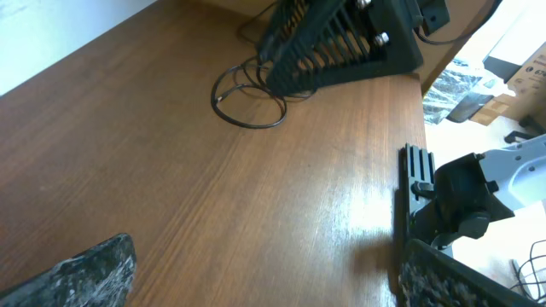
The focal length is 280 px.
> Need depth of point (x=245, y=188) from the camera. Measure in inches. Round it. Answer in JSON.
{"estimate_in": 18}
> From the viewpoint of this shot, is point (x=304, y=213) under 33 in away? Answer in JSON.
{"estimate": true}
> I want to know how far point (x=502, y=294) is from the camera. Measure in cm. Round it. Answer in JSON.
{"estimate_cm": 6}
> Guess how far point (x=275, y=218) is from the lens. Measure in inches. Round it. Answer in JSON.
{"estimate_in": 17}
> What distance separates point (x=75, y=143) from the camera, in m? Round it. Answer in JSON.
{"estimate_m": 0.46}
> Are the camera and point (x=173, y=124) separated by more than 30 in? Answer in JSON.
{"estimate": false}
